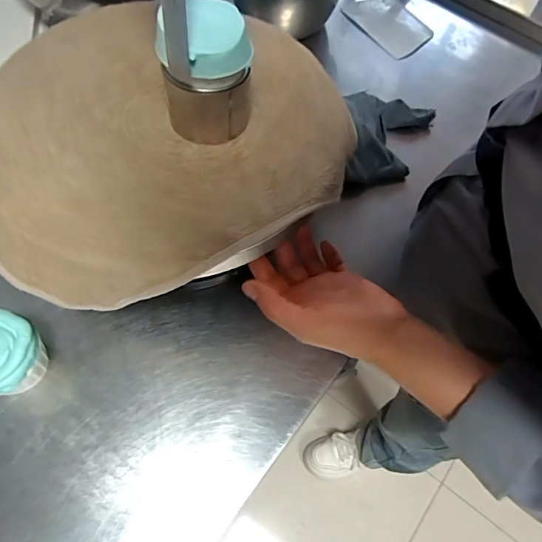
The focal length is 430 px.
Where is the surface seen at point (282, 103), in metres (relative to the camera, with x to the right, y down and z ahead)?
(0.010, -0.147, 0.377)

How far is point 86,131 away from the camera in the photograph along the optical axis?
34.6cm

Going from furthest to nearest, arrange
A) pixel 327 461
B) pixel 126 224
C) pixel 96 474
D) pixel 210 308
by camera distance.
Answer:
pixel 327 461 > pixel 210 308 > pixel 96 474 > pixel 126 224

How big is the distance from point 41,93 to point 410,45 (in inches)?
19.57

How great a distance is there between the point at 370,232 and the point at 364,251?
0.94 inches

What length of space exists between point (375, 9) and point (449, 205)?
0.476 meters

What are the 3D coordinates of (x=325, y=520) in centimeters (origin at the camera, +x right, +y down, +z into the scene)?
(13.8, 62.5, 104.5)

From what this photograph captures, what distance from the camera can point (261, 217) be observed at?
31.6 centimetres

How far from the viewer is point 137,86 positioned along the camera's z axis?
1.224 ft

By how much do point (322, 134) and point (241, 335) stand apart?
0.197 meters

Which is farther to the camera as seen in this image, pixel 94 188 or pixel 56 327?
pixel 56 327

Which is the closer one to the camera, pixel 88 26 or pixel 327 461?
pixel 88 26

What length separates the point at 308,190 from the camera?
331 mm

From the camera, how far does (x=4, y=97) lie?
0.351 metres

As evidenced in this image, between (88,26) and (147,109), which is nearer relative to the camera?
(147,109)

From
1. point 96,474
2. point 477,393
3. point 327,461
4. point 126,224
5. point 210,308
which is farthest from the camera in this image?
point 327,461

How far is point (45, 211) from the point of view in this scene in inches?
12.05

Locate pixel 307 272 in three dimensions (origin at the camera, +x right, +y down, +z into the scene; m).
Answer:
(0.031, 0.001, 0.354)

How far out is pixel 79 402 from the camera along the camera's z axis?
37.2 cm

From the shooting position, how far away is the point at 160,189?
0.323 m

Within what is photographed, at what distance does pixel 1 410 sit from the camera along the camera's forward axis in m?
0.368

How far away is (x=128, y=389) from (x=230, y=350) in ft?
0.317

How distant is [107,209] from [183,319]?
14.3 centimetres
